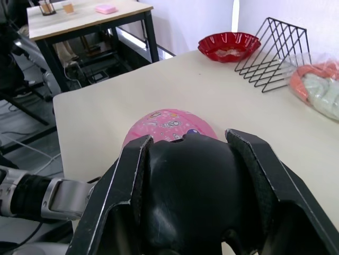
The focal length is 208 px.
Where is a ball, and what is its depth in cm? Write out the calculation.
Pixel: (166, 121)
Opposite edges: (130, 129), (206, 122)
Span in the image = √((206 − 130)² + (129 − 122)²) = 76 px
Physical span ≈ 13.1 cm
Depth = focal length × physical span ÷ span in the image = 208 × 13.1 ÷ 76 = 35.9 cm
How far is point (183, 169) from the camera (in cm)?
7.2
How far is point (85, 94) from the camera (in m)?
0.74
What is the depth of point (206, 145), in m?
0.08
